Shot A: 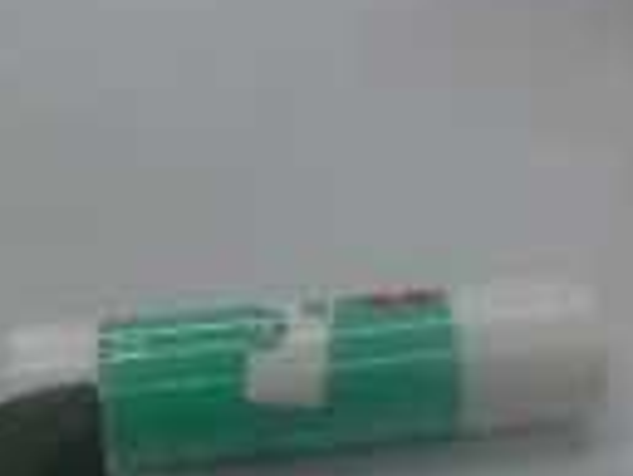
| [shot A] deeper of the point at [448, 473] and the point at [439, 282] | point at [439, 282] |
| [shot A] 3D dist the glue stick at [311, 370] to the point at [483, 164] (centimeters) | 9.7 |
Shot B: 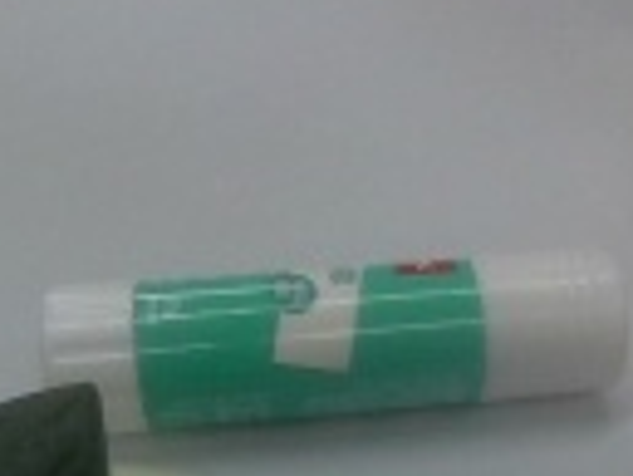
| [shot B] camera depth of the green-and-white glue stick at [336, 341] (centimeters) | 17.5 |
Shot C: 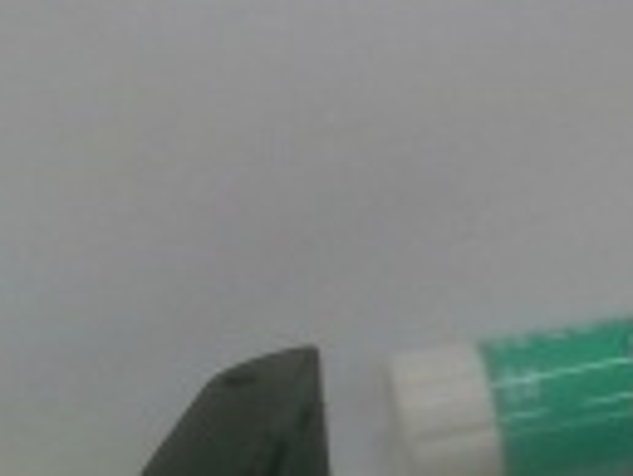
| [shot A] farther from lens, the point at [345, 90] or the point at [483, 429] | point at [345, 90] |
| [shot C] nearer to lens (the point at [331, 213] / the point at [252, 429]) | point at [252, 429] |
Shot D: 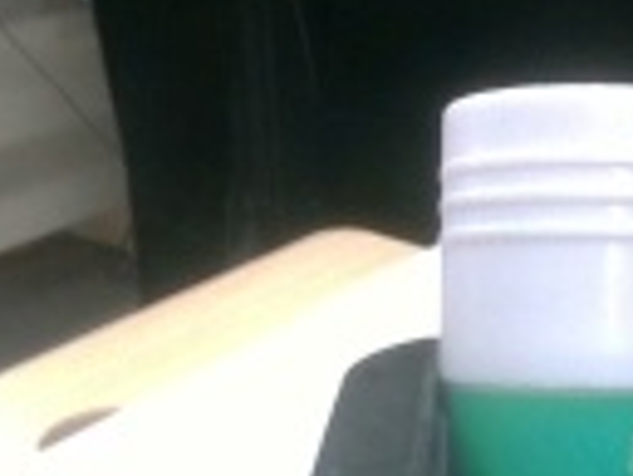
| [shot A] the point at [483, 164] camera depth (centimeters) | 25.2 |
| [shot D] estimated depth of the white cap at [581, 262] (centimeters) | 8.7 |
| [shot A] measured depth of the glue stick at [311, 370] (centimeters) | 17.2 |
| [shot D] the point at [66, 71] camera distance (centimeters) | 177.5 |
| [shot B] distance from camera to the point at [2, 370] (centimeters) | 20.3 |
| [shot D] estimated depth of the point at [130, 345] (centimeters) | 54.8 |
